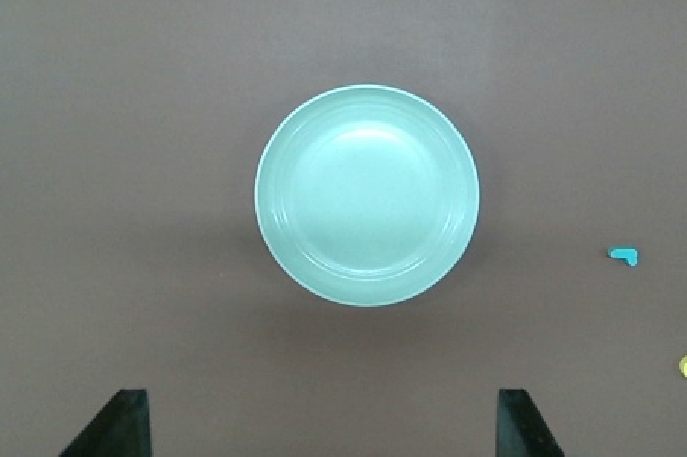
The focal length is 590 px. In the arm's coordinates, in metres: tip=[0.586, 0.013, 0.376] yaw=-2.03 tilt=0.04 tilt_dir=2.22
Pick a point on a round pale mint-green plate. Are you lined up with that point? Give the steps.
Round pale mint-green plate: at (365, 176)
Where the gripper would land: (358, 195)
Gap right in the picture: about 0.007 m
Gap up in the picture: about 0.018 m
Picture right, in the arm's axes = (cos(yaw), sin(yaw)) = (cos(-2.03), sin(-2.03)) = (-0.443, -0.896)
Picture up, in the arm's axes = (-sin(yaw), cos(yaw)) = (0.896, -0.443)
Move = gap right * picture right + gap up * picture up = 0.007 * (-0.443, -0.896) + 0.018 * (0.896, -0.443) = (0.013, -0.014) m
Target = tip + move = (0.586, 0.013) + (0.013, -0.014) = (0.599, -0.001) m
Distance to move = sqrt(0.013^2 + (-0.014)^2) = 0.019 m
Lined up (within 0.02 m)? 0.019 < 0.02, so yes
